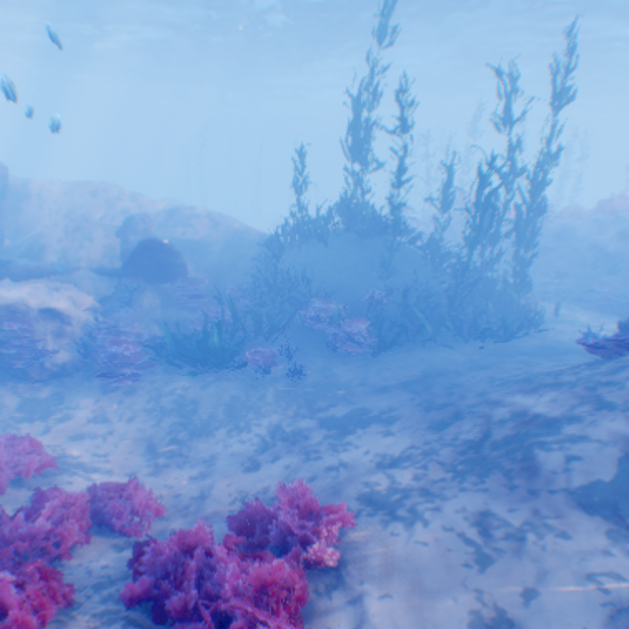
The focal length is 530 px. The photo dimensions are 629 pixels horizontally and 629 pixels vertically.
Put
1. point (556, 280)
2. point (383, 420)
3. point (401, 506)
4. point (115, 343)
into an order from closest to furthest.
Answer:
point (401, 506) → point (383, 420) → point (115, 343) → point (556, 280)

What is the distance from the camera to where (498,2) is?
99.5 feet

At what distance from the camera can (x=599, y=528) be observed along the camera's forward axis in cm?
529

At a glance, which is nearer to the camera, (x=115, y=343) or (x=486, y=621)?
(x=486, y=621)

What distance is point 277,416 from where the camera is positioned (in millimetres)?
11098

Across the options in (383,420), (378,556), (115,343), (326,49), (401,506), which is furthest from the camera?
(326,49)

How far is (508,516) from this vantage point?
5803 mm

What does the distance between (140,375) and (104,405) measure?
4.10 feet

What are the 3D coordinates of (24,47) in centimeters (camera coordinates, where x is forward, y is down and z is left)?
(4475, -2103, 2352)

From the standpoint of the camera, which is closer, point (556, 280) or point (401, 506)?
point (401, 506)

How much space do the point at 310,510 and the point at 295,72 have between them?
165ft

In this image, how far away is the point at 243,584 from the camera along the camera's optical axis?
4624 mm

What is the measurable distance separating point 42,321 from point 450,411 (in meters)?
10.5

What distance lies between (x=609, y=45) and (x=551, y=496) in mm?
40686

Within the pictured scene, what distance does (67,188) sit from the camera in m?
22.0

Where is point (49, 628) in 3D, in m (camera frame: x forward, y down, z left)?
(4.27, 2.79, 2.36)

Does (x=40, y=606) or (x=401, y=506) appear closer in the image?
(x=40, y=606)

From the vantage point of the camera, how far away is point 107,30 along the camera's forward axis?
3864 cm

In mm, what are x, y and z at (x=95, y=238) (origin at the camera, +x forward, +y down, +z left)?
(16704, -2236, 6880)

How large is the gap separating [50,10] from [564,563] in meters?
40.4

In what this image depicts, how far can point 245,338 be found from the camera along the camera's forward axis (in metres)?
14.8

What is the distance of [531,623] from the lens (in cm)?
446

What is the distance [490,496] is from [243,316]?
976 cm
